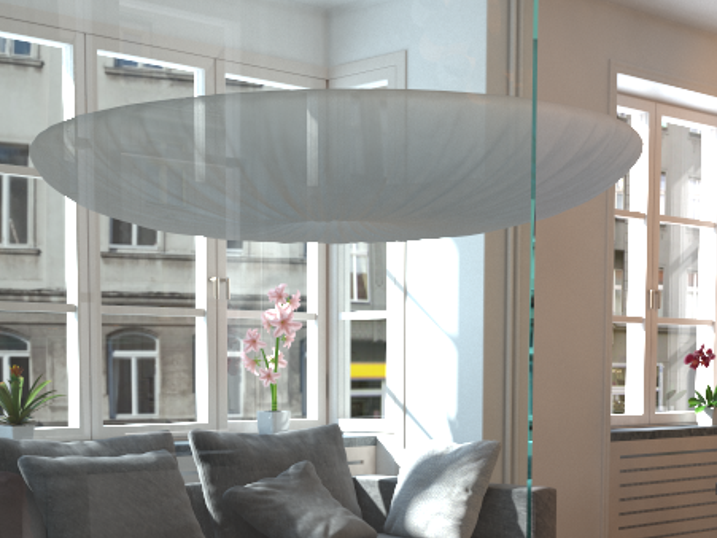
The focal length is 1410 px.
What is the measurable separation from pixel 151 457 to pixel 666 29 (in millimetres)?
5593

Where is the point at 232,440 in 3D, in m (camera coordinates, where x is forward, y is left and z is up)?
(2.01, 0.18, -0.24)

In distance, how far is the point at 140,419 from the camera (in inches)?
85.0

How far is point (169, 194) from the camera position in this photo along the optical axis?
2129 millimetres

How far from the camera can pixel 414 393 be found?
69.7 inches

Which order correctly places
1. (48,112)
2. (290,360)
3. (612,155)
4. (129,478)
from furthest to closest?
(612,155)
(48,112)
(129,478)
(290,360)

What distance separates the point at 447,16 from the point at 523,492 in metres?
0.58

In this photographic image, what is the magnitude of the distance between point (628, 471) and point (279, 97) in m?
5.35

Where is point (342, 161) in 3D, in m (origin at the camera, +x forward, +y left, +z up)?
(1.88, 0.02, 0.14)

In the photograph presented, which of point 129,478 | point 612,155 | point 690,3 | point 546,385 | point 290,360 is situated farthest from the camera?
point 690,3

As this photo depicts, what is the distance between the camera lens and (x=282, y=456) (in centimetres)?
193

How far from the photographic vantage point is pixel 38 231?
7.78ft

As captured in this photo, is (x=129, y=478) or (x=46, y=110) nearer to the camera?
(x=129, y=478)

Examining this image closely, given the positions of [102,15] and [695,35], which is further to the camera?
[695,35]

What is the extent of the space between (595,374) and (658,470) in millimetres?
726

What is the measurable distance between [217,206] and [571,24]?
4.85 m

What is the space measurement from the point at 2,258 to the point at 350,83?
860 millimetres

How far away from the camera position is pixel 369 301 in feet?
6.01

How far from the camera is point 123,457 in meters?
2.19

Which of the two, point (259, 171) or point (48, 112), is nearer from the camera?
point (259, 171)

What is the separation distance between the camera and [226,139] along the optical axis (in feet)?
6.71

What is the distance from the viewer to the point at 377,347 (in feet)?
5.96

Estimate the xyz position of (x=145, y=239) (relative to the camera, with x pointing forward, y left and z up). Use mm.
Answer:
(2166, 325, 44)
